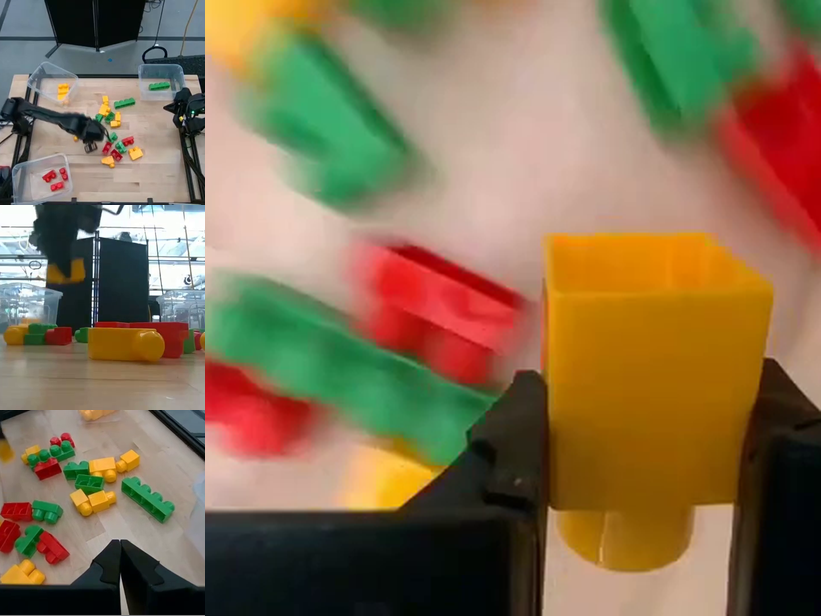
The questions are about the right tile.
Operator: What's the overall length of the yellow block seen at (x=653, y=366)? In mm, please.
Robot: 64 millimeters
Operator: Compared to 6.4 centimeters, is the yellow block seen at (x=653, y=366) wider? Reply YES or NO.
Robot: NO
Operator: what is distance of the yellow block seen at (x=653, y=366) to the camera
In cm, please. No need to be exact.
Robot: 8 centimeters
